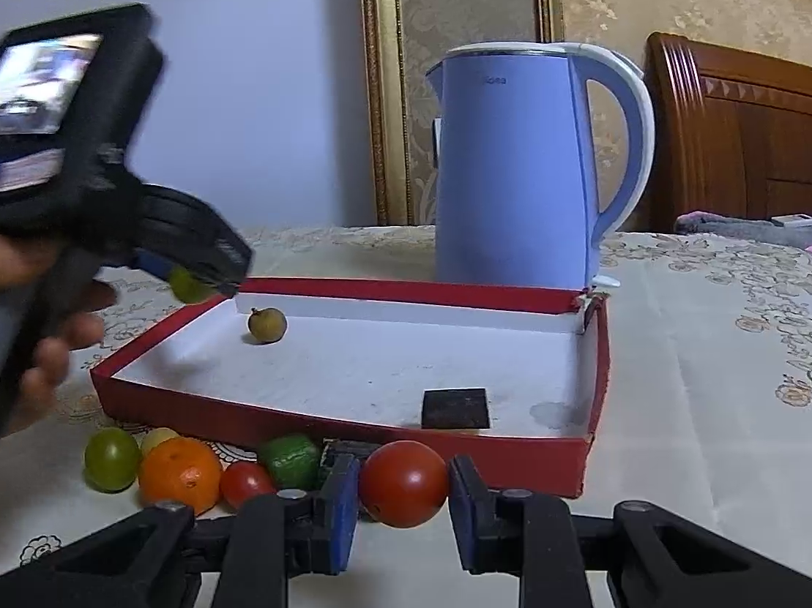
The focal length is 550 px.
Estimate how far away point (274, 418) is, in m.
0.278
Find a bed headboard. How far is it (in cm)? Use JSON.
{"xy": [756, 135], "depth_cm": 102.7}
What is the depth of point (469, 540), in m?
0.100
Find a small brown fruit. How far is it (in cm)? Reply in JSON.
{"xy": [268, 323], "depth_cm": 41.6}
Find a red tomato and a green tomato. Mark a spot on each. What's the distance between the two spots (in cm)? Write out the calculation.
Red tomato: pixel (402, 478), depth ~ 13.0 cm
Green tomato: pixel (113, 452), depth ~ 26.2 cm
Offset across the image ~ 15.9 cm
Depth offset = 26.2 - 13.0 = 13.2 cm
Straight-line distance = sqrt(offset across the image**2 + depth offset**2) = sqrt(15.9**2 + 13.2**2) = 20.7 cm
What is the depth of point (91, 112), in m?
0.149
